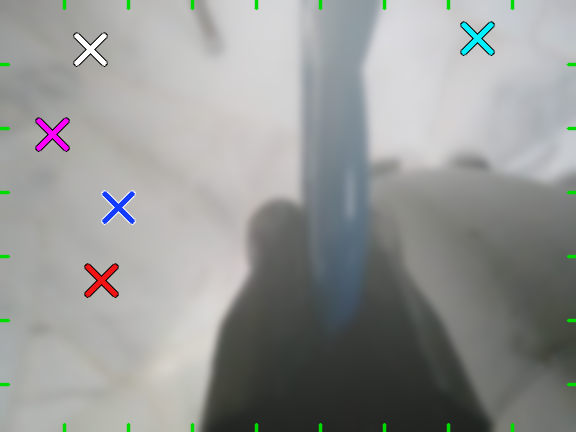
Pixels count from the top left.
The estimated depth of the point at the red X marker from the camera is 23 inches.
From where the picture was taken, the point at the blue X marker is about 22 inches away.
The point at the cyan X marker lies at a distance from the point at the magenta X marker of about 26 inches.
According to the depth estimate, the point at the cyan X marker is 22 inches from the camera.
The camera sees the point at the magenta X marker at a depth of 21 inches.
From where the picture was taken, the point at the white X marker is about 20 inches away.
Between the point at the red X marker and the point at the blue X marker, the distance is 5 inches.
